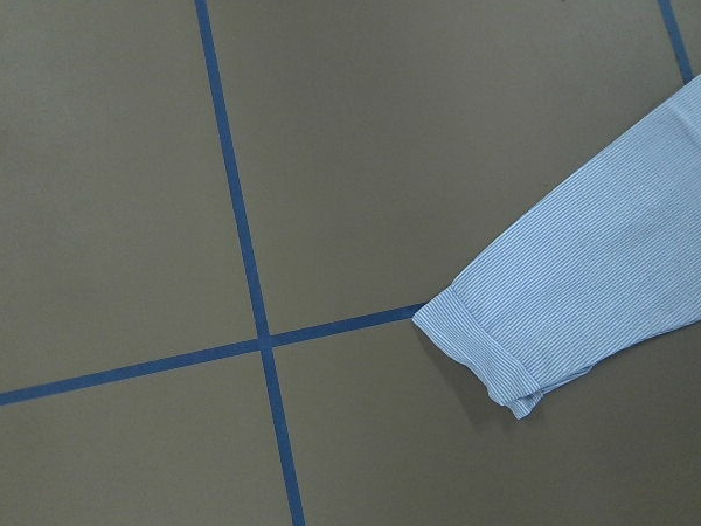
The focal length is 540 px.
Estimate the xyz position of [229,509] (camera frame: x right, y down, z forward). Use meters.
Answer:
(-0.096, 0.196, 0.432)

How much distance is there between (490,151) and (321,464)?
294 mm

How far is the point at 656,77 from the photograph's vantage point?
0.465 m

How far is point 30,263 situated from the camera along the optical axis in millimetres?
465

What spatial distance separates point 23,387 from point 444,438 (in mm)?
349

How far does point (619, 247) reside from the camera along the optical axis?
44.3cm

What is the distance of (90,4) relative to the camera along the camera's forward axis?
49.5 cm

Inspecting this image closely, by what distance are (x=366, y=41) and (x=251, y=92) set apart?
110 millimetres

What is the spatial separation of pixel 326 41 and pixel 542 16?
0.190 meters

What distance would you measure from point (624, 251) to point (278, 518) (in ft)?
1.154

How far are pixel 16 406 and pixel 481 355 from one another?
0.383 meters

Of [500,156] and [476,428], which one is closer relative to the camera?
[476,428]

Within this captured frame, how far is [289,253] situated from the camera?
45.7cm

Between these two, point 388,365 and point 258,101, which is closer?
point 388,365

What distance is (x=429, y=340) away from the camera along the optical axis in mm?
443

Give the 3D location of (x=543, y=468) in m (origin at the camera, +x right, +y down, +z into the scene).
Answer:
(0.153, 0.162, 0.426)

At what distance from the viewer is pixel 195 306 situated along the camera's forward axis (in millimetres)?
454

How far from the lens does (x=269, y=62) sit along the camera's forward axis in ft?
1.575

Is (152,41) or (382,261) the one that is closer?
(382,261)

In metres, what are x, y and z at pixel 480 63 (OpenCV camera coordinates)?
(0.113, -0.173, 0.472)

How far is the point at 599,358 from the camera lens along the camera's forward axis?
0.430 meters
